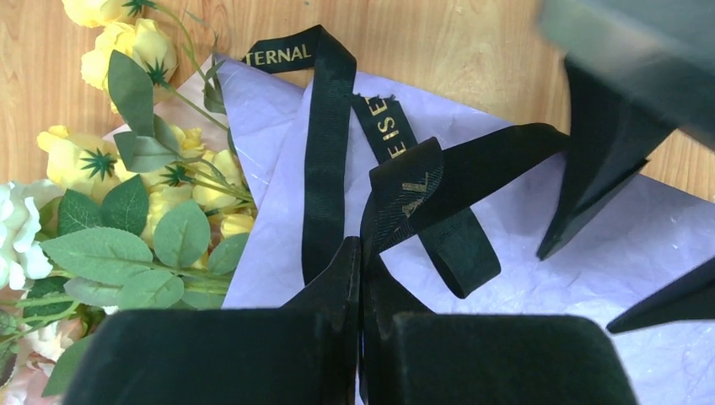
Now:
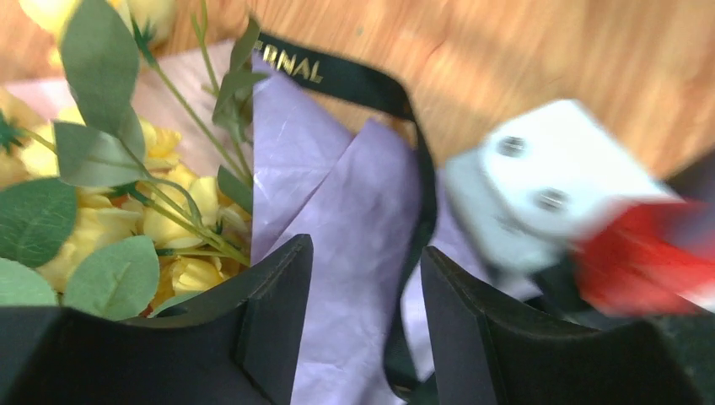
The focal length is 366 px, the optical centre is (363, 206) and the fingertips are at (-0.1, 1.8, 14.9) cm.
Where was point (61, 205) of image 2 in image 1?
[138, 194]
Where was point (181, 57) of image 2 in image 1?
[190, 77]
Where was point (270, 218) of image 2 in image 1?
[258, 172]
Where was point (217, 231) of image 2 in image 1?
[242, 187]
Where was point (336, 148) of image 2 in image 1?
[291, 103]
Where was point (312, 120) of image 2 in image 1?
[266, 90]
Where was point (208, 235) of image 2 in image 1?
[235, 191]
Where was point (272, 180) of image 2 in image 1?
[250, 144]
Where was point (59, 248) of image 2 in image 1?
[145, 220]
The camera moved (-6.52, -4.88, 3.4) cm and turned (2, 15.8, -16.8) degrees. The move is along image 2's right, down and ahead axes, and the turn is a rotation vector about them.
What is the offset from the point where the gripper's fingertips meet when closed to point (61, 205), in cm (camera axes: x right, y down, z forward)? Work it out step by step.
Same point in image 1: (138, 194)
Lens distortion: small
With the camera's turn undone = (138, 194) rotated by (-2, -15.8, 16.8) degrees = (-15, 108)
Shift in y = 108 - 205 = -97 px
Pixels from centre = 108 - 206 = -98 px
Depth = (focal length * move down - pixels from centre * move ahead) / shift = (366 * (-4.88) - (-98) * 3.4) / (-97) = (-1786.08 - (-333.2)) / (-97) = -1452.88 / (-97) = 15.0 cm
Right of the camera: about -12.6 cm
Down from the camera: about 0.0 cm
Offset = (right, down, depth) - fingertips = (-12.6, 0.0, 15.0) - (-0.1, 1.8, 14.9) = (-12.5, -1.8, 0.1) cm
Between the fingers? no
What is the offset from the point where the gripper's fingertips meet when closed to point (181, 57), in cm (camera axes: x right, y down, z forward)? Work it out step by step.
Same point in image 1: (190, 77)
Lens distortion: small
With the camera's turn undone = (190, 77) rotated by (-2, -15.8, 16.8) degrees = (105, 2)
Shift in x = 105 - 181 = -76 px
Pixels from centre = 105 - 363 = -258 px
Depth = (focal length * move right - pixels from centre * move ahead) / shift = (366 * (-6.52) - (-258) * 3.4) / (-76) = (-2386.32 - (-877.2)) / (-76) = -1509.12 / (-76) = 19.9 cm
Right of the camera: about -10.1 cm
Down from the camera: about -8.2 cm
Offset = (right, down, depth) - fingertips = (-10.1, -8.2, 19.9) - (-0.1, 1.8, 14.9) = (-10.0, -10.0, 5.0) cm
Between the fingers? no
